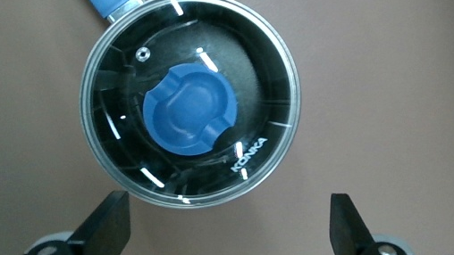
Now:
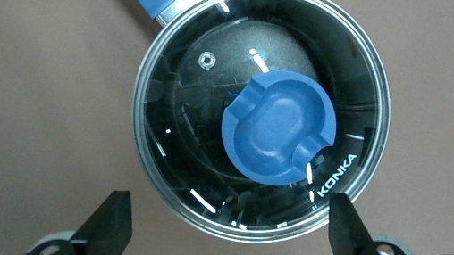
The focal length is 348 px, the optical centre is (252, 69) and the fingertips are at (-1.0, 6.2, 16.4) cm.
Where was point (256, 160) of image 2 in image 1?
[172, 134]
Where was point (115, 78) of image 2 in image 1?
[77, 68]
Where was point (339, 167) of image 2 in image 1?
[250, 148]
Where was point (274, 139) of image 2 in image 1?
[188, 119]
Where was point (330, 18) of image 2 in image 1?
[253, 24]
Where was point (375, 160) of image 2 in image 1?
[286, 143]
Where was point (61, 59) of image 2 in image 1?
[30, 49]
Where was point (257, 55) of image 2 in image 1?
[204, 53]
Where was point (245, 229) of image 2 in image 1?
[185, 198]
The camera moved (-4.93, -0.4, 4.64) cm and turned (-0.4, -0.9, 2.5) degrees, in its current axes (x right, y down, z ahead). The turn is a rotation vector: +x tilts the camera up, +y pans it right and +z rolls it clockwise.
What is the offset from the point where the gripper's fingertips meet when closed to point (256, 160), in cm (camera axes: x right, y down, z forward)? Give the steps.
Same point in image 1: (172, 134)
Lens distortion: small
Without the rotation = (172, 134) rotated by (0.4, 0.9, -2.5) degrees = (181, 135)
Shift in x = 181 − 256 = -75 px
Pixels from centre = 181 − 252 = -71 px
Depth = (focal length × move right − pixels from centre × move ahead) / shift = (348 × (-4.93) − (-71) × 4.64) / (-75) = (-1715.64 − (-329.44)) / (-75) = -1386.2 / (-75) = 18.5 cm
Right of the camera = (x − centre x) × depth / focal length = (256 − 252) × 18.5 / 348 = 0.2 cm
Down from the camera = (y − centre y) × depth / focal length = (160 − 69) × 18.5 / 348 = 4.8 cm
Offset = (right, down, depth) − fingertips = (0.2, 4.8, 18.5) − (-1.0, 6.2, 16.4) = (1.2, -1.4, 2.1) cm
Between the fingers? no
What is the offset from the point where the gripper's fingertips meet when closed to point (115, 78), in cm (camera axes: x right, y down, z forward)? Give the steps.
Same point in image 1: (77, 68)
Lens distortion: small
Without the rotation = (77, 68) rotated by (0.4, 0.9, -2.5) degrees = (84, 73)
Shift in x = 84 − 115 = -31 px
Pixels from centre = 84 − 252 = -168 px
Depth = (focal length × move right − pixels from centre × move ahead) / shift = (348 × (-4.93) − (-168) × 4.64) / (-31) = (-1715.64 − (-779.52)) / (-31) = -936.12 / (-31) = 30.2 cm
Right of the camera = (x − centre x) × depth / focal length = (115 − 252) × 30.2 / 348 = -11.9 cm
Down from the camera = (y − centre y) × depth / focal length = (78 − 69) × 30.2 / 348 = 0.8 cm
Offset = (right, down, depth) − fingertips = (-11.9, 0.8, 30.2) − (-1.0, 6.2, 16.4) = (-10.9, -5.4, 13.8) cm
Between the fingers? no
